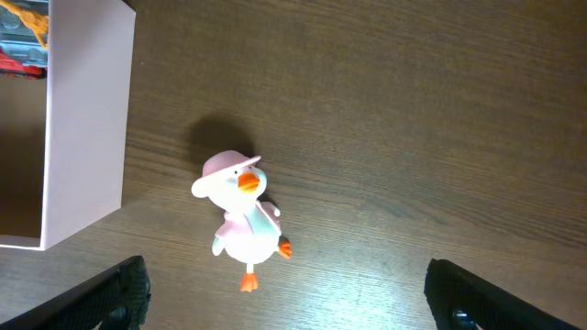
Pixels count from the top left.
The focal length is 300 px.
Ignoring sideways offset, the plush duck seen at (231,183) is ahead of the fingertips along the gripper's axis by 0.148 m.
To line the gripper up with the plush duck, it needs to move 0.050 m left.
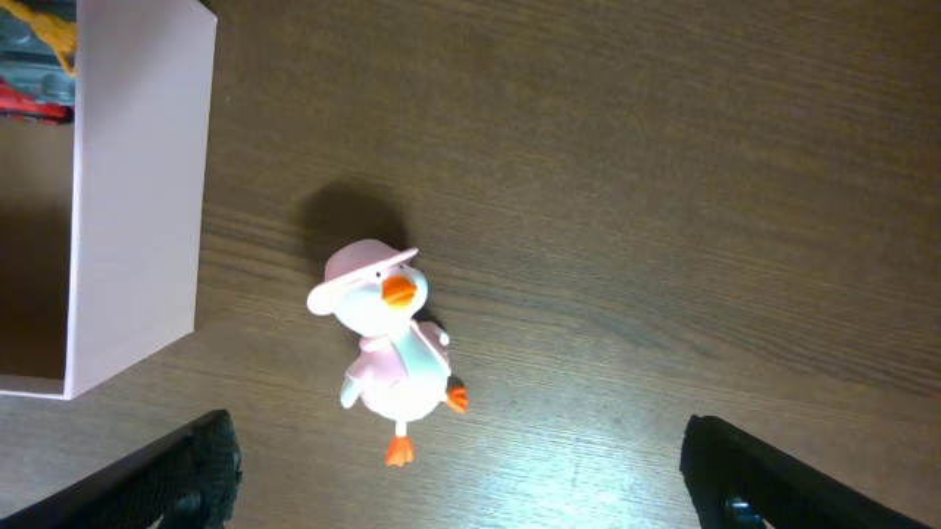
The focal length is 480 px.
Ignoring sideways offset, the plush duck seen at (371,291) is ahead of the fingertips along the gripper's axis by 0.148 m.
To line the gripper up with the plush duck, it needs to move 0.050 m left.
